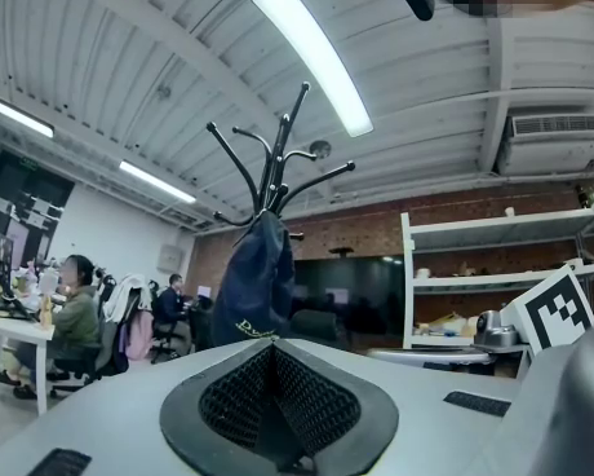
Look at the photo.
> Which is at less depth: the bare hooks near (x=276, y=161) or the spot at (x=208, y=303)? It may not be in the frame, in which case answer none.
the bare hooks near (x=276, y=161)
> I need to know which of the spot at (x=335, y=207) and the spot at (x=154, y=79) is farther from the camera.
the spot at (x=335, y=207)
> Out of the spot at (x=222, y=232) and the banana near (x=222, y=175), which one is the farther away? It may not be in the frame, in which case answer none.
none
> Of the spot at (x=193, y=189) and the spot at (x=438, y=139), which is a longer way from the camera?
the spot at (x=193, y=189)
